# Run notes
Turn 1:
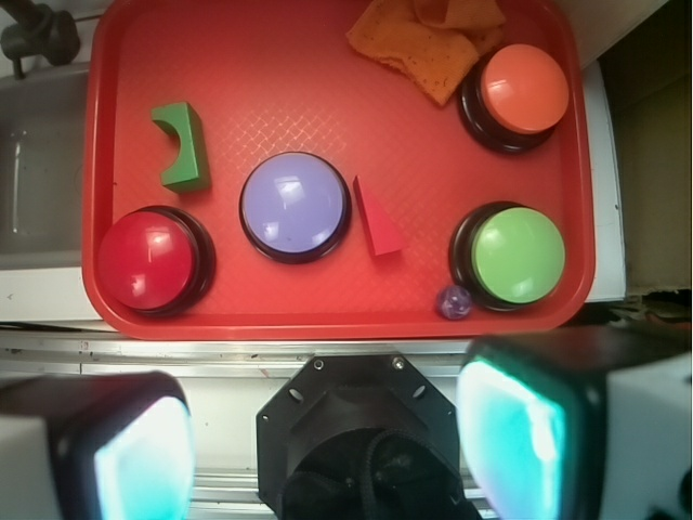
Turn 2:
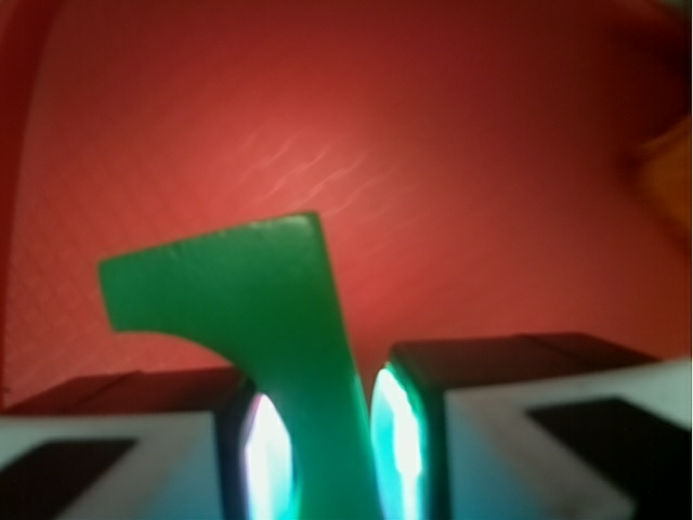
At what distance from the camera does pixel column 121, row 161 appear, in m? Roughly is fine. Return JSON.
{"value_m": 0.11}
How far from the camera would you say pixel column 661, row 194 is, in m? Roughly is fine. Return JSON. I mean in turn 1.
{"value_m": 0.26}
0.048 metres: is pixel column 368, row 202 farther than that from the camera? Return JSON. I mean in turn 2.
{"value": true}
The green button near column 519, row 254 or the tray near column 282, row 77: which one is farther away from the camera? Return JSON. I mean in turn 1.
{"value": "tray"}
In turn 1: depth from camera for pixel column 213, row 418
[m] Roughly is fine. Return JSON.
{"value_m": 0.27}
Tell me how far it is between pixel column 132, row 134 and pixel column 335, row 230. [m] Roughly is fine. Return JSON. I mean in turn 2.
{"value_m": 0.07}
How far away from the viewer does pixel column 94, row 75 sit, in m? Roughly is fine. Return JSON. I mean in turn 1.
{"value_m": 0.27}
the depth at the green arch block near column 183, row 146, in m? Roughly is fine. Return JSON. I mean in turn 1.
{"value_m": 0.26}
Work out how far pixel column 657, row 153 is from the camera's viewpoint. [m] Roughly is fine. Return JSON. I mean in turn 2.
{"value_m": 0.10}
